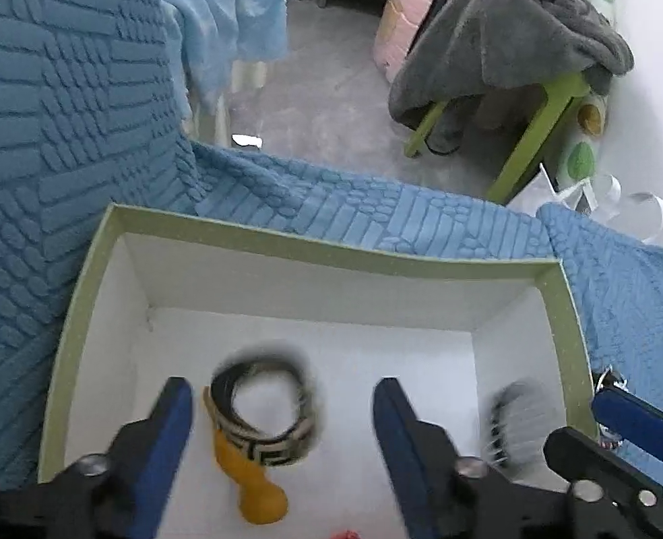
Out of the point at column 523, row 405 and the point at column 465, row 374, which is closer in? the point at column 523, row 405
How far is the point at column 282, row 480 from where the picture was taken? 22 cm
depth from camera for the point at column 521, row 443 22 cm
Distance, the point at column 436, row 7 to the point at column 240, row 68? 45 cm
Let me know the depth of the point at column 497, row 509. 6 cm
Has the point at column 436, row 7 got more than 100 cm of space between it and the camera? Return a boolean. false
